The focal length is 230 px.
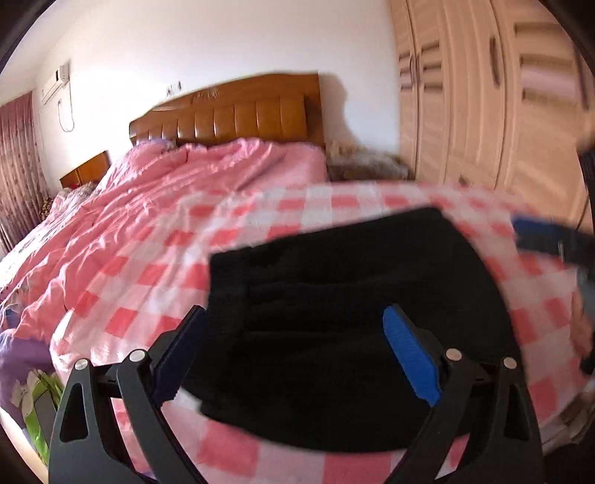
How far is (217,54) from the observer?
1.285 meters

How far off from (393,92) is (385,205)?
4.988ft

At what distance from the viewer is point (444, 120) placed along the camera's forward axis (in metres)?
0.845

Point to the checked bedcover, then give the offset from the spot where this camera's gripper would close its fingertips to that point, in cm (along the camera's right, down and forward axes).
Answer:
[148,276], offset (-26.2, 2.0, 21.4)

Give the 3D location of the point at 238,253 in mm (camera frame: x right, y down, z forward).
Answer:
(-63, 9, 241)

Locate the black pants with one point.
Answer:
(345,298)

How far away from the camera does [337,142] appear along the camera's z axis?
1.639m

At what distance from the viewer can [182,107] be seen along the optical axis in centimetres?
146.9

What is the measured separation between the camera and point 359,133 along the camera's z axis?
1.604 m

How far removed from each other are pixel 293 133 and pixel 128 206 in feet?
3.847

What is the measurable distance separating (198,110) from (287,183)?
1226mm

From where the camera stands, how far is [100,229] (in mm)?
597

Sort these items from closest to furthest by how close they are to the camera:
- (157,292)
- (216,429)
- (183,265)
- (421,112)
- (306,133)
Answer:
(216,429), (157,292), (183,265), (421,112), (306,133)

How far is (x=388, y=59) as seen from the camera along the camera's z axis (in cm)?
120.1

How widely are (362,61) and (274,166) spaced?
112.9 centimetres

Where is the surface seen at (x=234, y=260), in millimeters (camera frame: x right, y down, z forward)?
(-65, 16, 235)

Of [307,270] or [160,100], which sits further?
[160,100]

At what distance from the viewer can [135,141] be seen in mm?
1611

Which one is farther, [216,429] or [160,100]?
[160,100]
